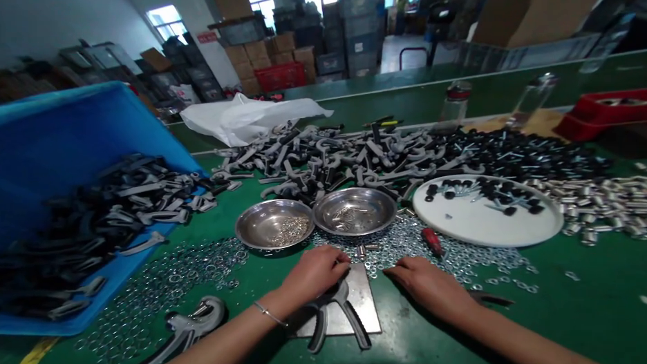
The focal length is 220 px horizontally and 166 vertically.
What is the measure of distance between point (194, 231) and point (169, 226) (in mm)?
89

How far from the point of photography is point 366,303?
327 mm

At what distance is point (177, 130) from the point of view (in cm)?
144.0

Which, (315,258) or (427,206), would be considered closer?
(315,258)

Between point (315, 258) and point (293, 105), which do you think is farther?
point (293, 105)

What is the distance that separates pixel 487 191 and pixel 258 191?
25.55 inches

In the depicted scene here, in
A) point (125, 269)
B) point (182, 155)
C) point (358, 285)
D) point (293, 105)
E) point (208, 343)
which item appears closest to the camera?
point (208, 343)

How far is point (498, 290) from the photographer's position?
1.085 ft

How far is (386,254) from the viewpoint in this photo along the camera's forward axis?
42.1cm

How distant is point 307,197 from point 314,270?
318 millimetres

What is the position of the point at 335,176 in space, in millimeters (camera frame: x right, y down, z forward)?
(36, -18, 677)

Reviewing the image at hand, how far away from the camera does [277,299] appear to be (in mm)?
244

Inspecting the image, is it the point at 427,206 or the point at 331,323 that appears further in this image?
the point at 427,206

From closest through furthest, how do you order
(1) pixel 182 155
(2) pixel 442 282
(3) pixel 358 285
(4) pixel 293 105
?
(2) pixel 442 282, (3) pixel 358 285, (1) pixel 182 155, (4) pixel 293 105

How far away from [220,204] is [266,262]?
12.99 inches

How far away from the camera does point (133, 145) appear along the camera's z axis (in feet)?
2.118

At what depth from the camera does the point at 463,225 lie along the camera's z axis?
0.461 m

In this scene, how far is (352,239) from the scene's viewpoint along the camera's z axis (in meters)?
0.460

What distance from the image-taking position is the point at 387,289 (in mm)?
356

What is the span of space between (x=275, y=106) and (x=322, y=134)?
28.8 centimetres

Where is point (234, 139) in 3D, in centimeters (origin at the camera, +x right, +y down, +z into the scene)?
(-35.1, -21.3, 89.3)

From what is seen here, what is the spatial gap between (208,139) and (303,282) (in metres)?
1.234

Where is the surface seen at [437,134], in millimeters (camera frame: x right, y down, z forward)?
(403, -214, 832)
